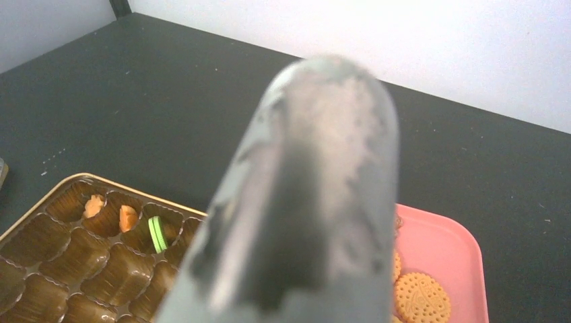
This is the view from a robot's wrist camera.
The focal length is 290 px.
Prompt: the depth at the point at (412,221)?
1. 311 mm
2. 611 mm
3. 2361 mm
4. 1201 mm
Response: 1. 311 mm

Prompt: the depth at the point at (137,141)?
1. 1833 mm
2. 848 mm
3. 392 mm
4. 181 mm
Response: 3. 392 mm

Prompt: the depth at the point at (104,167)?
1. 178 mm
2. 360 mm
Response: 2. 360 mm

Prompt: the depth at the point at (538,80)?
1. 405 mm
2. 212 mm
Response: 1. 405 mm

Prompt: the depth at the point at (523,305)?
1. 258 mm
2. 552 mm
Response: 1. 258 mm

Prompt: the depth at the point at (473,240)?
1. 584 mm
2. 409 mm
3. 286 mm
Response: 3. 286 mm

